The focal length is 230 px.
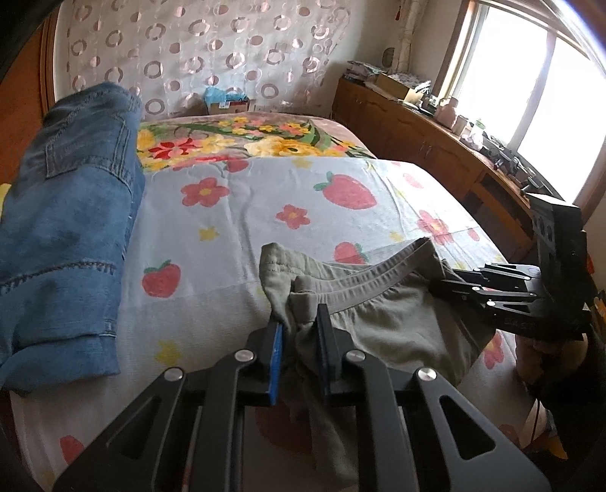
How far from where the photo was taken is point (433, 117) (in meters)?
1.311

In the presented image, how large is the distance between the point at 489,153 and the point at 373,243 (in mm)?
1490

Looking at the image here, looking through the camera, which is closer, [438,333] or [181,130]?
[438,333]

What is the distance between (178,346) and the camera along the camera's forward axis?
13.2cm

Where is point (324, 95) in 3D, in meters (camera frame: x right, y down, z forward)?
(0.209, -1.415, 1.763)

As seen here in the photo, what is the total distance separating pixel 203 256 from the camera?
184mm

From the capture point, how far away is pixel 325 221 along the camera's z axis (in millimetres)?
243

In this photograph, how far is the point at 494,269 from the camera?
19.3cm

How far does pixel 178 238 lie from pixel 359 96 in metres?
1.988

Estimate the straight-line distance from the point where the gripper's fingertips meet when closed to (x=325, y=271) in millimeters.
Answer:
55

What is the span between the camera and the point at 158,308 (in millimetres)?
145

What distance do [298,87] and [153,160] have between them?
1472mm

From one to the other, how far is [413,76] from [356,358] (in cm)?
216.8

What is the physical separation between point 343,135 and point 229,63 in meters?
1.116

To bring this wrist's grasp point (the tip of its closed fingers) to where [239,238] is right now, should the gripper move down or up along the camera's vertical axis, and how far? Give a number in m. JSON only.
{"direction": "up", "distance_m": 0.046}

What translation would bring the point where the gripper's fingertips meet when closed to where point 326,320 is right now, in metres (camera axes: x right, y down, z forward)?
(0.012, -0.004, -0.031)

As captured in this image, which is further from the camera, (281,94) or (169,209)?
(281,94)

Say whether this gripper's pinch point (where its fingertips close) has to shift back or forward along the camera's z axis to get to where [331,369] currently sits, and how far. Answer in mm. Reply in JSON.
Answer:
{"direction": "back", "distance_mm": 61}

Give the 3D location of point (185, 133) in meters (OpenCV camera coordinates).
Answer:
(-0.544, -0.558, 0.892)

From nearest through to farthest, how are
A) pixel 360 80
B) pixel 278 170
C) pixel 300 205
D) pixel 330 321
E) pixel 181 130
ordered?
pixel 330 321 < pixel 300 205 < pixel 278 170 < pixel 181 130 < pixel 360 80

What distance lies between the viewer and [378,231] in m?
0.252

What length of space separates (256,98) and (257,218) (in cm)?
186.3

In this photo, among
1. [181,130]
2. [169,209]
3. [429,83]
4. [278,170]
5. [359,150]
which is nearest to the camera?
[169,209]

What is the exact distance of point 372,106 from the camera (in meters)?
1.507

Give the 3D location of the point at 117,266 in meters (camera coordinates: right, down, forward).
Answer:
(-0.121, 0.010, 0.118)

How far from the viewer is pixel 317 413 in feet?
0.353
